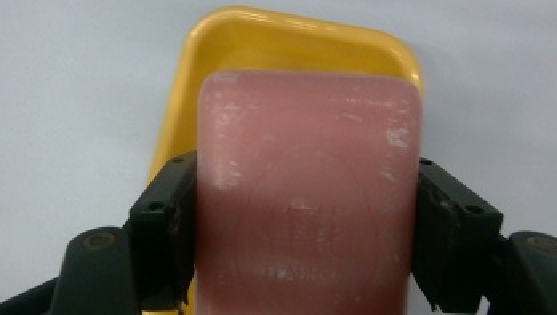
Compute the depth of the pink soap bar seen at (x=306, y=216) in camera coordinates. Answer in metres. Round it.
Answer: 0.07 m.
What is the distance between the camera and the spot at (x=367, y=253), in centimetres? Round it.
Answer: 7 cm.
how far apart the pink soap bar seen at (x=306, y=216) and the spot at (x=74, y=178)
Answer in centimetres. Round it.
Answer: 15 cm.
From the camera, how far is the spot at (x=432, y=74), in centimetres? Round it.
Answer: 16 cm.
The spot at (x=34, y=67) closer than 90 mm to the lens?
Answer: No.
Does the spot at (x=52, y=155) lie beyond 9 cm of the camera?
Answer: Yes.
